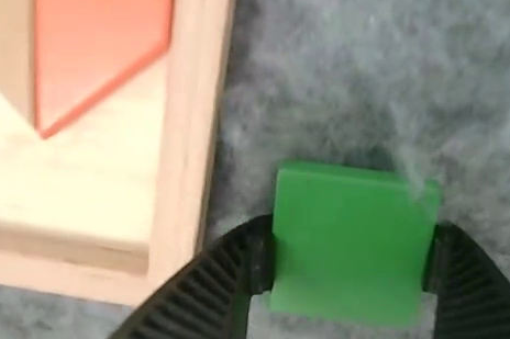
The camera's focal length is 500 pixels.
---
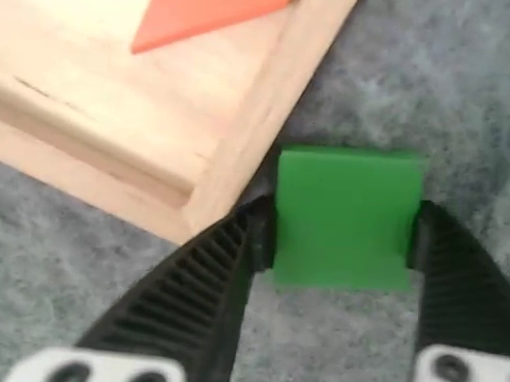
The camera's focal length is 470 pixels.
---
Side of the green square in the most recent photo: right.
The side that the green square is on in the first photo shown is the right.
